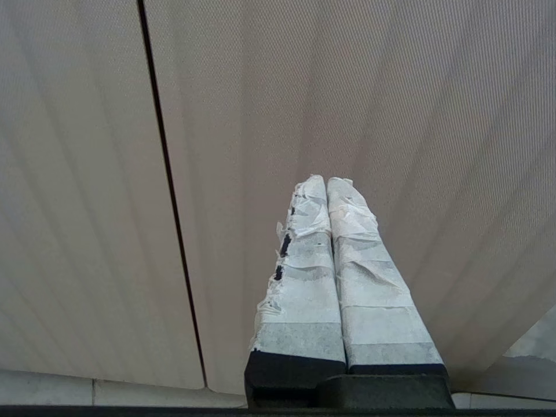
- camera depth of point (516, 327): 0.434 meters
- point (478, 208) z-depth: 0.314 meters
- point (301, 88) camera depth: 0.256 meters
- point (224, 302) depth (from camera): 0.448 meters
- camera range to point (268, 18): 0.227 meters
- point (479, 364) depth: 0.505 meters
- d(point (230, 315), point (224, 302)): 0.028 meters
